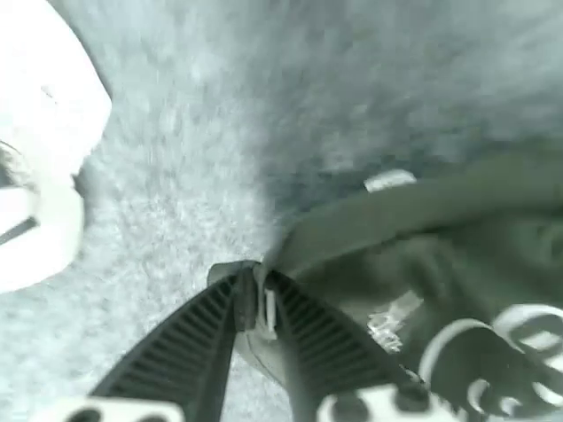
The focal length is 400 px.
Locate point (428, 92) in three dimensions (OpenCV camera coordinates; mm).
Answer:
(61, -49, 168)

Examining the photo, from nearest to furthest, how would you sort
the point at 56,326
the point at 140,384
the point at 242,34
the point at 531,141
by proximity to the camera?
1. the point at 140,384
2. the point at 242,34
3. the point at 531,141
4. the point at 56,326

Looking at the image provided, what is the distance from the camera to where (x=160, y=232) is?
0.192 m

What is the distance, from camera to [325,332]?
0.100 meters

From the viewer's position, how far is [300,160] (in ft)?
0.588

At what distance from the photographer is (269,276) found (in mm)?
132

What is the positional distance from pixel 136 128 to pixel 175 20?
4.6cm

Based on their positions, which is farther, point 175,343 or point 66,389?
point 66,389

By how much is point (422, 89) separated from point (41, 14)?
0.148m

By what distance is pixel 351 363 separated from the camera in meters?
0.088

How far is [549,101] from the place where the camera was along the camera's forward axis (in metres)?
0.171

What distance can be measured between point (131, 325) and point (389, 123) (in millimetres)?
166

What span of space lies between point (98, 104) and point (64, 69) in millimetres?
17

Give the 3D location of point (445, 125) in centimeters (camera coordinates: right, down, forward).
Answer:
(7.1, -3.7, 17.4)

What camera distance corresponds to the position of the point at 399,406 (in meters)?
0.074

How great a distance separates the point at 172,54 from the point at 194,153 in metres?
0.041

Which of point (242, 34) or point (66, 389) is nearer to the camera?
point (242, 34)

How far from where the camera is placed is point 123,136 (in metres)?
0.171

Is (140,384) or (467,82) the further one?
(467,82)

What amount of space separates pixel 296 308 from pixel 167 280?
111mm

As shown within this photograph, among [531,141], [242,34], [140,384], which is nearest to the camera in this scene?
[140,384]

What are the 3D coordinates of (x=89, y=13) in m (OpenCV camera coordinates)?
(-0.072, -0.074, 0.150)

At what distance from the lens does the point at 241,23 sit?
15.4 cm
